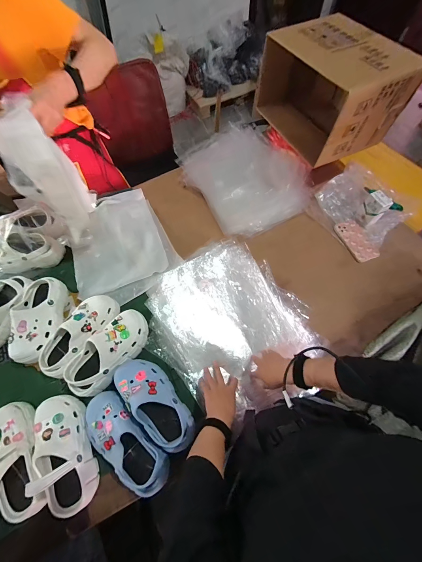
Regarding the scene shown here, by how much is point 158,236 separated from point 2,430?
2.145 feet

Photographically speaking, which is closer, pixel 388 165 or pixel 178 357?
pixel 178 357

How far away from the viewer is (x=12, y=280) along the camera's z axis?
2.366 ft

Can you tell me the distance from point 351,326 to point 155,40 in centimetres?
222.9

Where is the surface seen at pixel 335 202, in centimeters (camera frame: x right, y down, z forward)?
(43.6, -27.7, 85.5)

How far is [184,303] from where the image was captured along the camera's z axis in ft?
2.278

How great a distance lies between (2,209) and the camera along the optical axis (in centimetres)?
98.7

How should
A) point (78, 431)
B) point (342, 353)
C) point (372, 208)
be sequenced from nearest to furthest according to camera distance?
point (78, 431)
point (342, 353)
point (372, 208)

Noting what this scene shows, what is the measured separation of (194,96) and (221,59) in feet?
1.039

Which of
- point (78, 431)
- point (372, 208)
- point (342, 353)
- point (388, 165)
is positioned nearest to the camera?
point (78, 431)

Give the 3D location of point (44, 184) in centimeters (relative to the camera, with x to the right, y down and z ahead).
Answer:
(-39.2, -22.8, 56.1)

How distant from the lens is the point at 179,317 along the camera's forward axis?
0.679 metres

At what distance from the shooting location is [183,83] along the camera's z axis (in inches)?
72.58

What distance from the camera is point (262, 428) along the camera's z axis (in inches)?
16.48

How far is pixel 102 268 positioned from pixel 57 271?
148 mm

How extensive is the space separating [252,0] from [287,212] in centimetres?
200.8

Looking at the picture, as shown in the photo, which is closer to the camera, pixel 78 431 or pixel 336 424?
pixel 336 424

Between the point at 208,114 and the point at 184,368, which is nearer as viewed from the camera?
the point at 184,368

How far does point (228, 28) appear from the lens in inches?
68.29

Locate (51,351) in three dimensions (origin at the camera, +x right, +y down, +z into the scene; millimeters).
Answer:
(-431, 191, 652)

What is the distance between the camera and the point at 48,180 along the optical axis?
1.857 ft

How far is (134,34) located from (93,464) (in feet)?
8.042

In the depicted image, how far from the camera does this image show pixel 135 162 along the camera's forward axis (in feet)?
4.208
